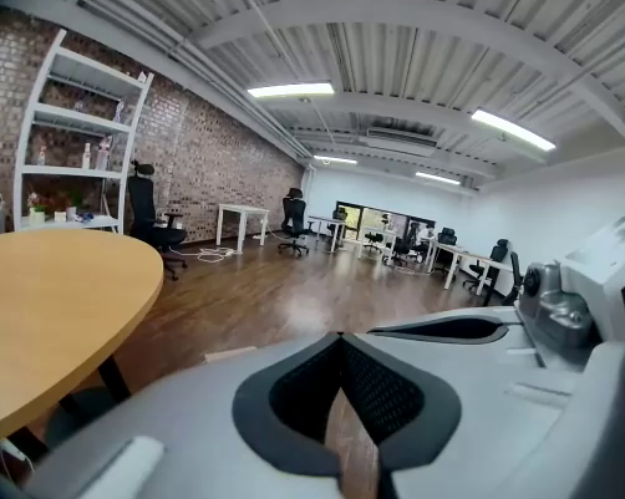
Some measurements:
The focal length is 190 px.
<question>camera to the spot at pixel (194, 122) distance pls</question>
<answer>2.262m</answer>
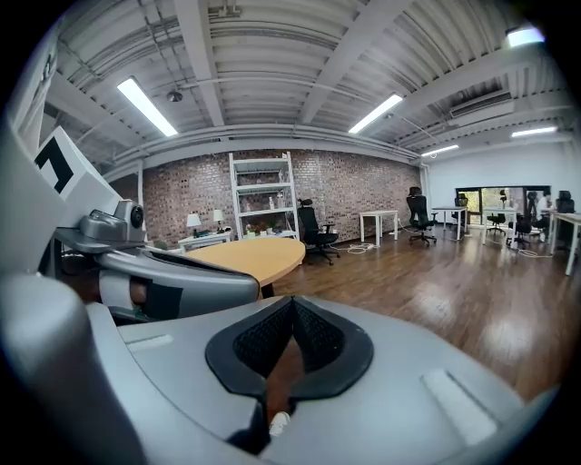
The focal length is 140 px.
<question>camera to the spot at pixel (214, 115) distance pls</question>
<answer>1.609m</answer>
